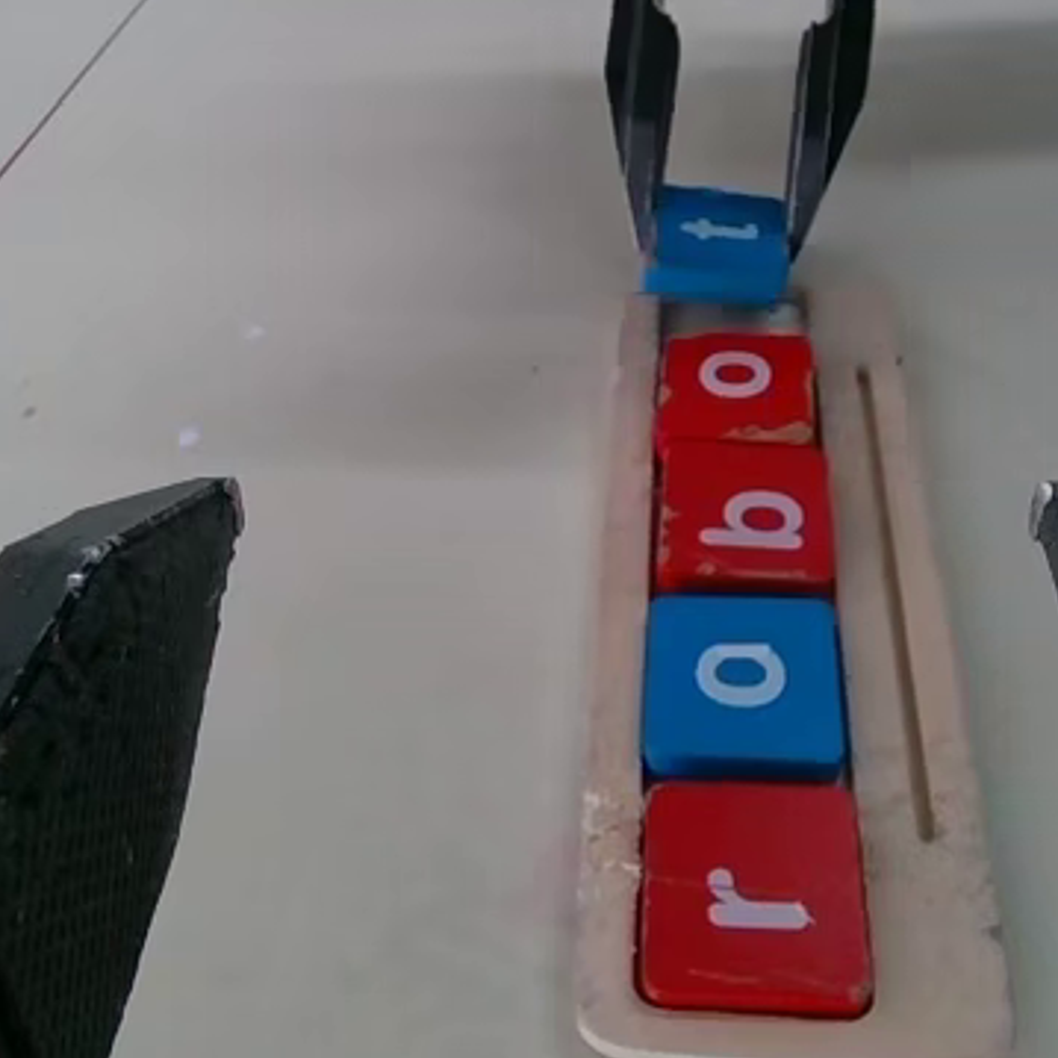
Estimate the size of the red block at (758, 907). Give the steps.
Actual size ≈ 3.2 cm
Edge pixels: (755, 1010), (762, 784)
Size in the image = √((762 − 755)² + (1010 − 784)²) = 226 px
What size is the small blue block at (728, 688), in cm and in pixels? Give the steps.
Actual size ≈ 3.2 cm
Edge pixels: (643, 688), (841, 688)
Size in the image = 841 − 643 = 198 px
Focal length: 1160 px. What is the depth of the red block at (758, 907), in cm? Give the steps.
Distance = focal length × actual size ÷ size in the image = 1160 × 3.2 ÷ 226 = 16.4 cm
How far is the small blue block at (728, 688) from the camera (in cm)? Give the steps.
Distance = focal length × actual size ÷ size in the image = 1160 × 3.2 ÷ 198 = 18.7 cm
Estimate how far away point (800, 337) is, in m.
0.24
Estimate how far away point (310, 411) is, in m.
0.25
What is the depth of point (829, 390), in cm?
24.0
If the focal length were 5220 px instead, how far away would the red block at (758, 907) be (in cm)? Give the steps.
Distance = focal length × actual size ÷ size in the image = 5220 × 3.2 ÷ 226 = 73.9 cm
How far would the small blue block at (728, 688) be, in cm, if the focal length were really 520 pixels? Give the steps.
Distance = focal length × actual size ÷ size in the image = 520 × 3.2 ÷ 198 = 8.4 cm
